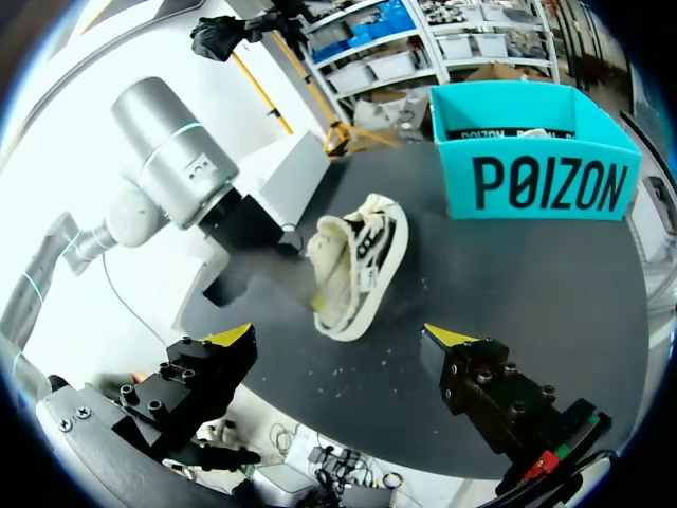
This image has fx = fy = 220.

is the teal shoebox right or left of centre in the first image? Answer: Right.
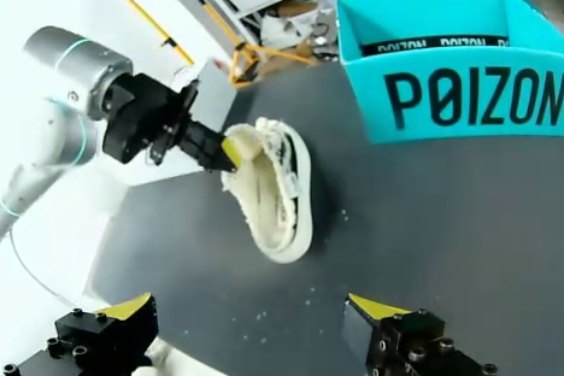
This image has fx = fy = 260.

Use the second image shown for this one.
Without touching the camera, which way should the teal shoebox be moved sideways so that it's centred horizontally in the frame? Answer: Left.
